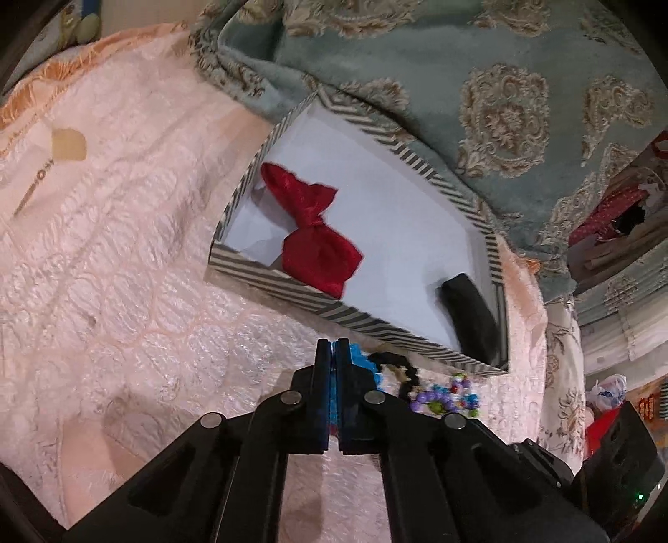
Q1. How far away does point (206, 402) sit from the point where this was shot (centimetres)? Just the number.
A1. 11.7

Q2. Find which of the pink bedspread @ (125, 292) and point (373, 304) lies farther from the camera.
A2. point (373, 304)

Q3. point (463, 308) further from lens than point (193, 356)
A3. Yes

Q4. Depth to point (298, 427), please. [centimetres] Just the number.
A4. 6.7

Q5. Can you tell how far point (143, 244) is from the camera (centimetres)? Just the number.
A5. 12.1

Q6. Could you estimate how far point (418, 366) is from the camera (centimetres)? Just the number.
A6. 21.2

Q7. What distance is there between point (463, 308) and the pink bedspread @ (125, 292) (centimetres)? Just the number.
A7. 28.7

